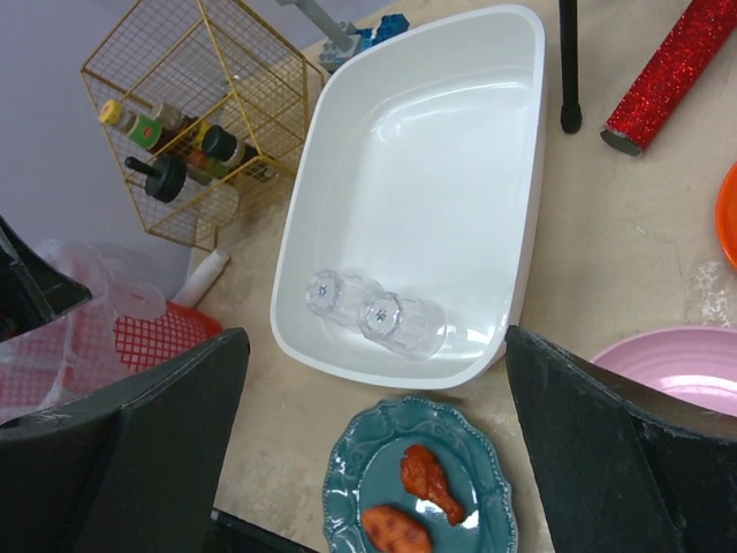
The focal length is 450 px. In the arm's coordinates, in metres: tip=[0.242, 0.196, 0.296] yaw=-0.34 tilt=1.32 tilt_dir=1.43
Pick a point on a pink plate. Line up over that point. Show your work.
Pink plate: pixel (684, 362)
Spot straight below the gripper: (596, 409)
Offset right in the picture ≈ 0.067 m
Offset up in the picture ≈ 0.027 m
Picture right, in the arm's axes = (cos(yaw), sin(yaw)) = (cos(-0.34), sin(-0.34)) = (0.943, -0.333)
Picture up, in the arm's axes = (-sin(yaw), cos(yaw)) = (0.333, 0.943)
Move = offset right × picture right + offset up × picture up = 0.067 × (0.943, -0.333) + 0.027 × (0.333, 0.943) = (0.072, 0.003) m
Target = tip + move = (0.242, 0.196) + (0.072, 0.003) = (0.314, 0.199) m
Length of the move = √(0.072² + 0.003²) = 0.072 m
Already lined up (within 0.02 m)? 0.072 ≥ 0.02, so no
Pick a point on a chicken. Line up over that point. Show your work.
Chicken: pixel (423, 477)
Spot straight below the gripper: (596, 409)
Offset right in the picture ≈ -0.141 m
Offset up in the picture ≈ -0.050 m
Picture right, in the arm's axes = (cos(yaw), sin(yaw)) = (cos(-0.34), sin(-0.34)) = (0.943, -0.333)
Picture up, in the arm's axes = (-sin(yaw), cos(yaw)) = (0.333, 0.943)
Move = offset right × picture right + offset up × picture up = -0.141 × (0.943, -0.333) + (-0.050) × (0.333, 0.943) = (-0.150, 0.000) m
Target = tip + move = (0.242, 0.196) + (-0.150, 0.000) = (0.092, 0.196) m
Length of the move = √((-0.150)² + 0.000²) = 0.150 m
Already lined up (within 0.02 m)? 0.150 ≥ 0.02, so no
